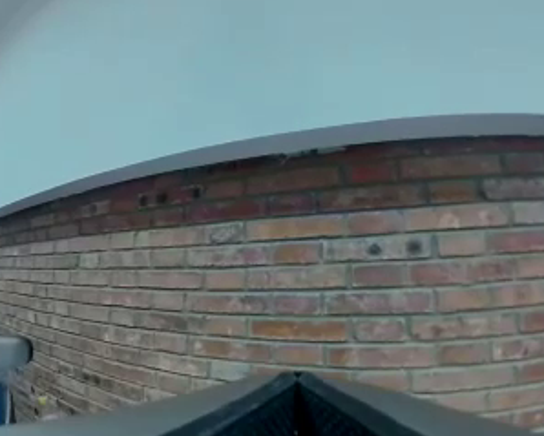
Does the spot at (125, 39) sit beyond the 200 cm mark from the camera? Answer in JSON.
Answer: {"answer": false}
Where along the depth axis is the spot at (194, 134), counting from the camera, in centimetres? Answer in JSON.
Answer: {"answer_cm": 58.8}
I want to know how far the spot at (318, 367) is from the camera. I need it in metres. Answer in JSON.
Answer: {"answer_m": 0.546}
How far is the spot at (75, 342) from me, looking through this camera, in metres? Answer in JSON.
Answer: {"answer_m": 0.822}
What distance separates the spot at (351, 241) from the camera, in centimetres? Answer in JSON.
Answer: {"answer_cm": 57.1}
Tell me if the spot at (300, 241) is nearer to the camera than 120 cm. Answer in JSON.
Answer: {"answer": true}
